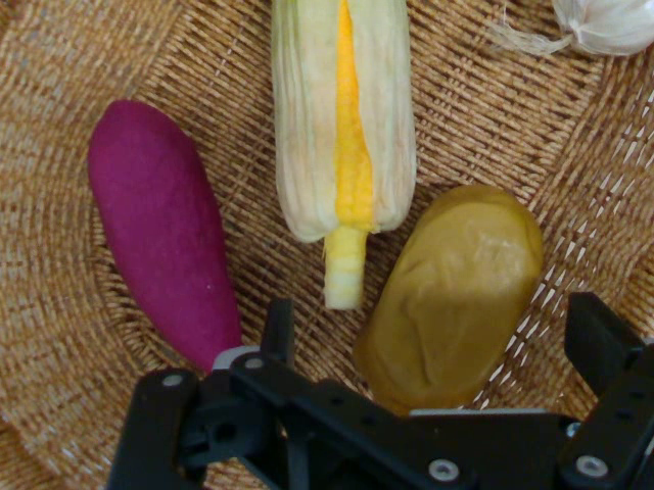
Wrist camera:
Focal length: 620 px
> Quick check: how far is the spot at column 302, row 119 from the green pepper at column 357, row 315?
no green pepper in view
> Point to a corn cob, then give the depth in centimetres.
column 342, row 123, 22.2 cm
> Distance, the spot at column 177, row 219 to the spot at column 27, row 153?
~8.5 cm
> Locate a yellow-brown potato with one point.
column 460, row 296
> Where in the image do you see a purple sweet potato, and how far from the camera (in centimetres)?
column 165, row 235, 23.6 cm
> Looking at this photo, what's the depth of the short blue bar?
not in frame
> quick q: the spot at column 235, row 207 farther from cam than the garlic bulb? (Y/N)
Y
